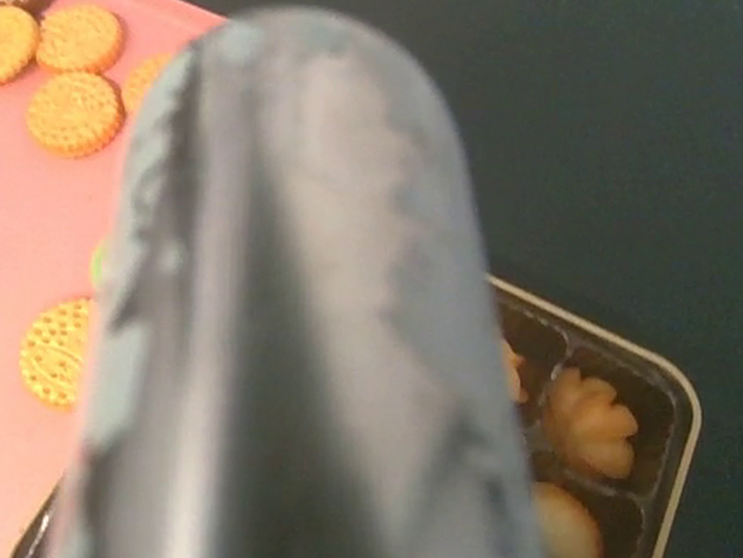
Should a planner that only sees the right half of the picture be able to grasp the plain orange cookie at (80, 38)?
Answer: no
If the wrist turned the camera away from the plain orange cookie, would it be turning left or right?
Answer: right
